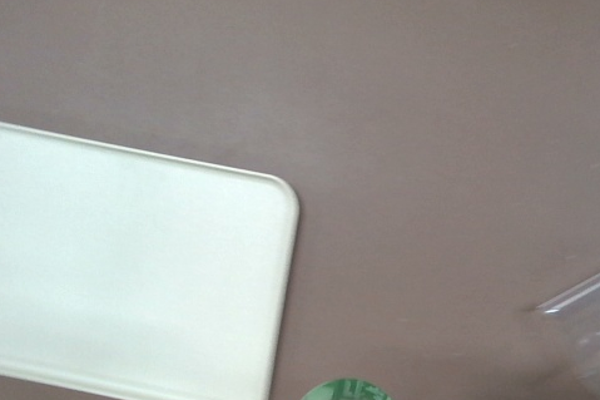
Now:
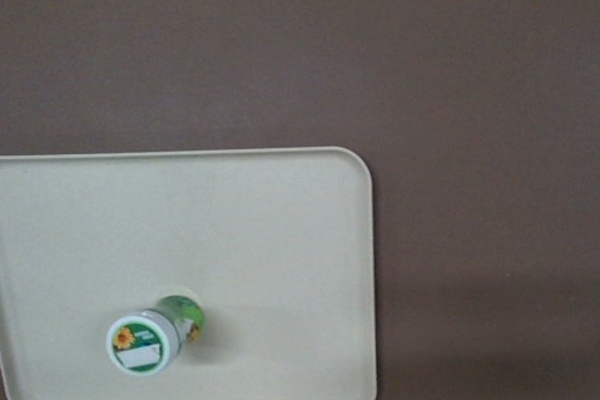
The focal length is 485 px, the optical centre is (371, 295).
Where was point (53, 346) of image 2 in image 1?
out of view
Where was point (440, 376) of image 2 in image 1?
out of view
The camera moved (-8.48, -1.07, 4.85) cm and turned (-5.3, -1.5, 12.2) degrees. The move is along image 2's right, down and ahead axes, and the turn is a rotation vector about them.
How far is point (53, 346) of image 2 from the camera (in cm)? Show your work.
Same point in image 1: out of view, so can't triangulate
Depth by eye ≈ 49.6 cm
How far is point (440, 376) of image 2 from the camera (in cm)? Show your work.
Same point in image 1: out of view, so can't triangulate
Depth by eye ≈ 49.2 cm
